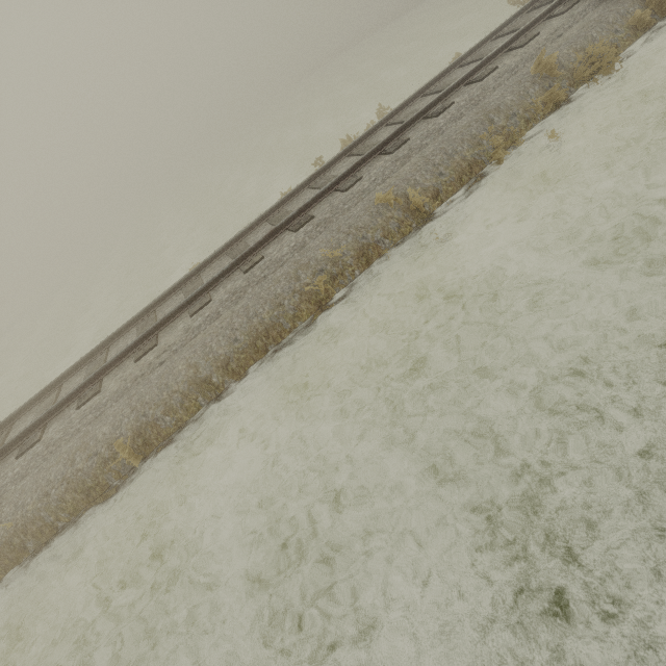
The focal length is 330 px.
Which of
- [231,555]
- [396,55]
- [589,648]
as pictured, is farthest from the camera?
[396,55]

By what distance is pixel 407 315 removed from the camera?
5.64 metres

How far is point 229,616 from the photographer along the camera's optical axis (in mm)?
3781

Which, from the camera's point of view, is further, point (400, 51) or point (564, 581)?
point (400, 51)

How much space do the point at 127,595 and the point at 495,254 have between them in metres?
7.56

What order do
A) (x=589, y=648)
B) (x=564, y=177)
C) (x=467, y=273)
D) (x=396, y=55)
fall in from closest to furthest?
(x=589, y=648) < (x=467, y=273) < (x=564, y=177) < (x=396, y=55)

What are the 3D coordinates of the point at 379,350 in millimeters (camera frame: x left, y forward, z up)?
(-755, 5430, -280)

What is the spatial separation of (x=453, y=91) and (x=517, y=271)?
5.70 metres

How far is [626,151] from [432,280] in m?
3.83

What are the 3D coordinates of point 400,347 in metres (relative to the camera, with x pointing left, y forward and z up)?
(-1.06, 5.25, -0.22)

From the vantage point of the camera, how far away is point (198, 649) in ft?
12.2

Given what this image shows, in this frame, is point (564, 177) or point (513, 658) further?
point (564, 177)

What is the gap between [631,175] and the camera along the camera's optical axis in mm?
5215

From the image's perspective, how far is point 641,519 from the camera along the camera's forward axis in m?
2.68

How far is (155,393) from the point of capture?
5.87 m

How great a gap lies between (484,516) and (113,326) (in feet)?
52.0

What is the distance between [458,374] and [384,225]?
324cm

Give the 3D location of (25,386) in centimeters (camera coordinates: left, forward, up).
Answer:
(1393, 1509, -243)

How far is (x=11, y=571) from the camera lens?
5.41m

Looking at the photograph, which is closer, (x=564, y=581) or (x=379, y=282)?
(x=564, y=581)

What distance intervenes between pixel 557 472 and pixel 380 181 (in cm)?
609
